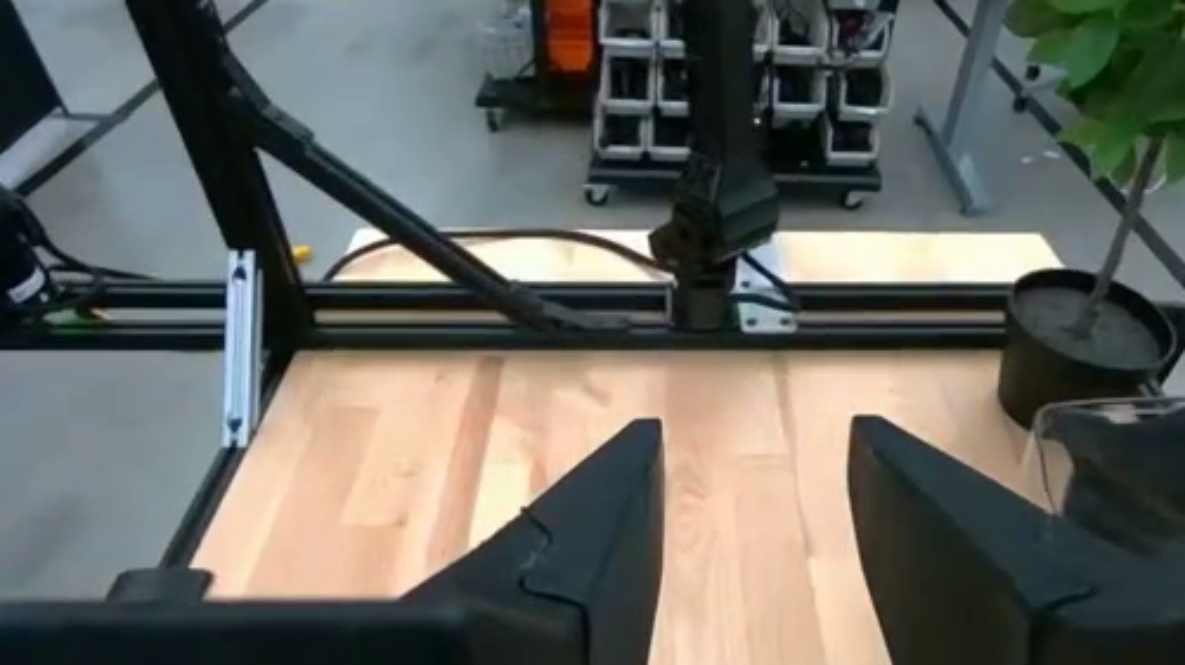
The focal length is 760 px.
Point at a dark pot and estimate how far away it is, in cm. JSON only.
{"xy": [1075, 349], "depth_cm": 57.0}
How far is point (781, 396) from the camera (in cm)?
65.1
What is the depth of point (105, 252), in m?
2.33
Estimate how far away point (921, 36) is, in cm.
369.2
